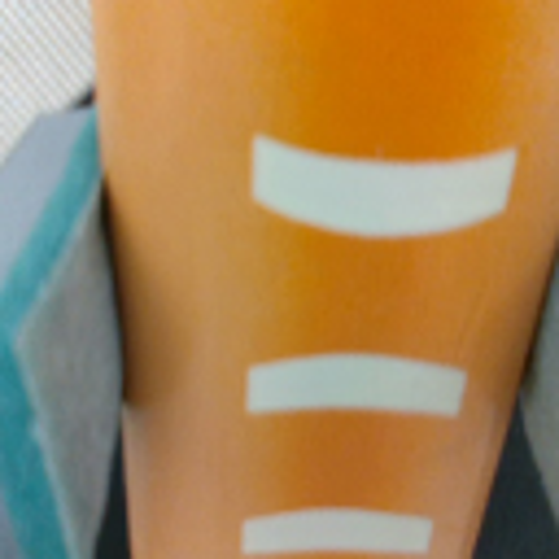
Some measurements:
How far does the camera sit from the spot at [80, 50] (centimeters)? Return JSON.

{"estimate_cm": 13.2}

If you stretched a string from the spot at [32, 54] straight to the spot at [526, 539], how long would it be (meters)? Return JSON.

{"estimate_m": 0.177}

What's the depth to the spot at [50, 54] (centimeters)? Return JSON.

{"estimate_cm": 13.0}

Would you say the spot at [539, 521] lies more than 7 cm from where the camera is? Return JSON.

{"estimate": true}

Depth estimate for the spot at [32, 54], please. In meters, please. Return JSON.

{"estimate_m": 0.130}

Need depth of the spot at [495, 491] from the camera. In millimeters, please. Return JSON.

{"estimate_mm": 166}

